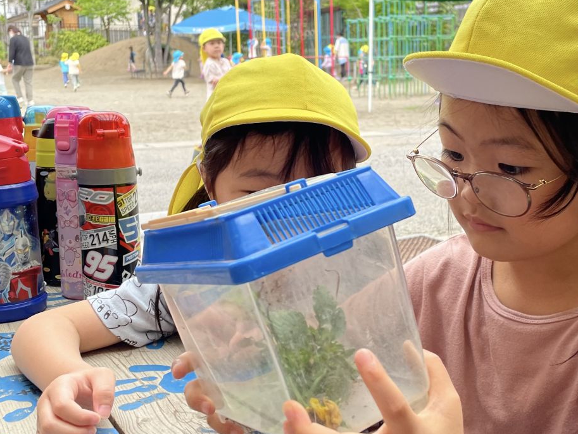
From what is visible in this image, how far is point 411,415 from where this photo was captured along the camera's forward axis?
0.70 m

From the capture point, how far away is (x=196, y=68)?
3301 centimetres

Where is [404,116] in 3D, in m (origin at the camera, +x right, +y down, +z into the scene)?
(2.25, -1.97, 15.01)

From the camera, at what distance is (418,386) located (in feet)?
2.60

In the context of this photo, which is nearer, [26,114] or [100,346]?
[100,346]

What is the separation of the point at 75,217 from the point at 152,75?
99.2 feet

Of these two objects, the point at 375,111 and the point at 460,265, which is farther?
the point at 375,111

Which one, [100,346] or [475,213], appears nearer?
[475,213]

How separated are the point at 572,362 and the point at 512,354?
0.36 feet

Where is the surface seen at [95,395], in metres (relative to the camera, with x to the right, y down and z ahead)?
(-0.29, 0.26, 1.16)

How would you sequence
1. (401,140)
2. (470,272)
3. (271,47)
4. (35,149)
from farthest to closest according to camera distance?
1. (271,47)
2. (401,140)
3. (35,149)
4. (470,272)

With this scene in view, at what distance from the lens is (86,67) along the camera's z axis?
116 ft

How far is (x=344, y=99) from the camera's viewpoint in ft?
5.16

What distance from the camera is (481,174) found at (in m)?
1.12

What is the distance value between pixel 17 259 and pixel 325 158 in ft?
2.16

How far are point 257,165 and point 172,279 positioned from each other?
31.6 inches

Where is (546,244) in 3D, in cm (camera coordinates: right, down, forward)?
(39, 4, 115)

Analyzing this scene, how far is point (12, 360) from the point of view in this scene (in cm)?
145

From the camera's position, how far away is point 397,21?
69.7 feet

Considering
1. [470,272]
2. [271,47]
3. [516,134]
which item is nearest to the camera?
[516,134]

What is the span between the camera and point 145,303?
1.52 meters

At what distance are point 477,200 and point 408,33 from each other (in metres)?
20.8

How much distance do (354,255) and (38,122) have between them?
1.59 meters
